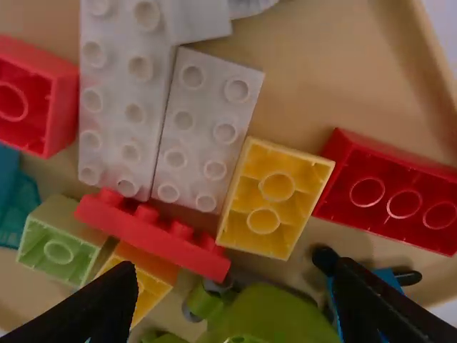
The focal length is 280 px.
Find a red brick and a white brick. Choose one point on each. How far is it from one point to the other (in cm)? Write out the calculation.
Red brick: pixel (397, 194), depth ≈ 10.4 cm
White brick: pixel (208, 133), depth ≈ 10.7 cm
Offset across the image ≈ 7.5 cm
Depth offset = 10.7 - 10.4 = 0.3 cm
Total distance = √(offset across the image² + depth offset²) = √(7.5² + 0.3²) = 7.5 cm
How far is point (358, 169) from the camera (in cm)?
10.3
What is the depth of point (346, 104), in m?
0.111
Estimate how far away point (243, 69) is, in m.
0.096
